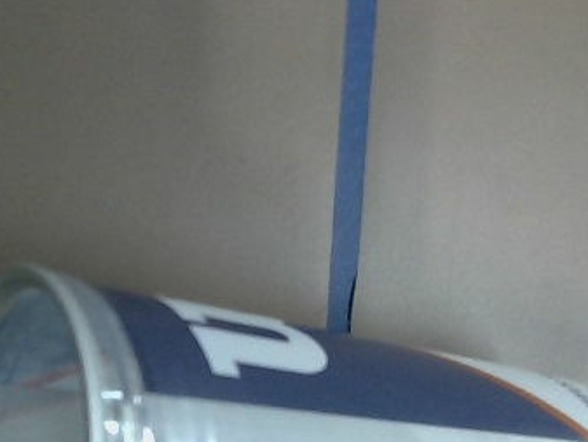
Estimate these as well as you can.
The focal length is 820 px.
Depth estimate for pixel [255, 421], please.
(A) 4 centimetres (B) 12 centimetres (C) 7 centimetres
(B)
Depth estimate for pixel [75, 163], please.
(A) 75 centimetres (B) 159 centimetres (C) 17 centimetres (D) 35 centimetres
(C)
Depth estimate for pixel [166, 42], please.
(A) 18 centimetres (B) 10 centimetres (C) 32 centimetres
(A)
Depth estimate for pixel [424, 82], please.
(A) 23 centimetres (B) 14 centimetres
(A)
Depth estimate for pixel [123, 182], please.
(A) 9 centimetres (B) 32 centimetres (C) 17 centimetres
(C)
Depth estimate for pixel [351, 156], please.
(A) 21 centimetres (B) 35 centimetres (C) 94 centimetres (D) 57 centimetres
(A)
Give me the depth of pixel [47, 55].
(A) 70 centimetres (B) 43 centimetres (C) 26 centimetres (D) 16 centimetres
(D)
